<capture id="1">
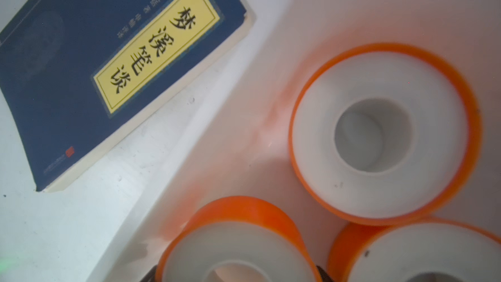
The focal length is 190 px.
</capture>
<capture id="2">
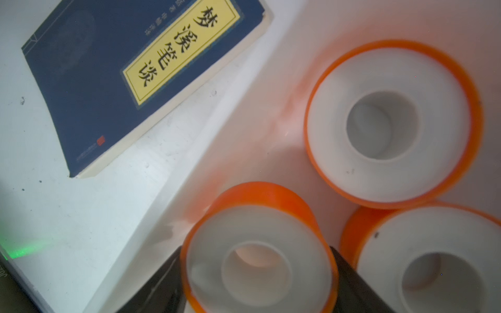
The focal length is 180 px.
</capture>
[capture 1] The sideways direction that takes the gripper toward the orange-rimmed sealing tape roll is right.
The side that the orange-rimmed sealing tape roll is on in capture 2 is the right.
